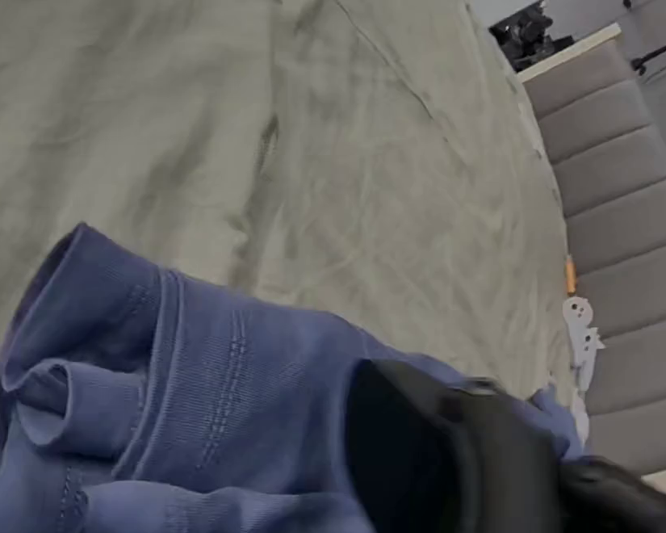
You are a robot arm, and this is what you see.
Where along the depth axis is point x=23, y=182, counting from the camera, in mm? Answer: 95 mm
How far from the camera would you say point x=129, y=18 is, in mm? Answer: 131 mm
What's the distance to point x=128, y=202 from the camera position, in mm? Answer: 122 mm
camera distance: point x=5, y=198 less than point x=483, y=321? Answer: yes
Depth estimate for point x=386, y=111, please. [mm] Answer: 292 mm
Estimate the distance that separates point x=462, y=177 and point x=386, y=111. [mm] Answer: 135 mm
Estimate the camera's range to point x=462, y=177. [mm] Answer: 399 mm
